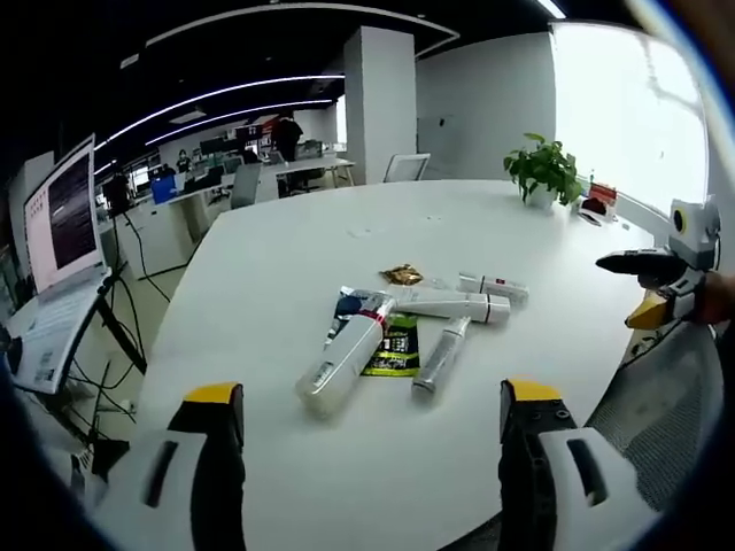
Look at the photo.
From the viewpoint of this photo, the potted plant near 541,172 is 0.761 m away.
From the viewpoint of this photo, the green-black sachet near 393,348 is 0.291 m away.
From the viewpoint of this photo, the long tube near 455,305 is 0.323 m away.
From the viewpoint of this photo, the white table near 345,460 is 0.174 m away.
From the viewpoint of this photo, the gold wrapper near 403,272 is 0.443 m away.
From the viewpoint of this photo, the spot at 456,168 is 3.082 m away.
